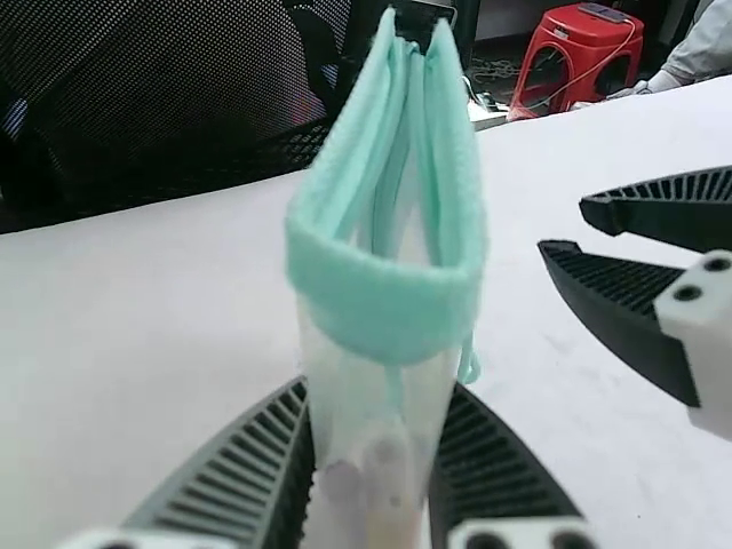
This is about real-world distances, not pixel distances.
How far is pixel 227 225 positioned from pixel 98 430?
0.520 feet

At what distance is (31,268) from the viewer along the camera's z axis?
356 mm

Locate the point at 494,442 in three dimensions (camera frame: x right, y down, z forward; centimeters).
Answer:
(2.4, 3.1, 9.8)

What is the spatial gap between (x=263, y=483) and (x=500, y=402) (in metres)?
0.201

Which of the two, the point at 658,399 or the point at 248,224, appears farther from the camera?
the point at 248,224

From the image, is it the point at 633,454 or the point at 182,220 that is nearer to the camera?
the point at 633,454

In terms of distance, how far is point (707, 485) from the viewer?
0.766ft

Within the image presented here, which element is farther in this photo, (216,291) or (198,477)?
(216,291)

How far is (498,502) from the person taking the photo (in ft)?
0.276

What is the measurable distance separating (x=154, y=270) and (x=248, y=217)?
2.91 inches

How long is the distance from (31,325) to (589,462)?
1.080 ft

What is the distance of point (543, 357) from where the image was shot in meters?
0.283

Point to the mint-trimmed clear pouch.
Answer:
[383,263]

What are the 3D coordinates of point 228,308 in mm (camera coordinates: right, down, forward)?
(-87, 20, 321)

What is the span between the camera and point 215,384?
0.286 m

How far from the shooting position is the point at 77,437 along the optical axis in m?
0.271

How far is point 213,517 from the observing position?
79 millimetres

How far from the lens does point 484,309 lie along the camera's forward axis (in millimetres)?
307
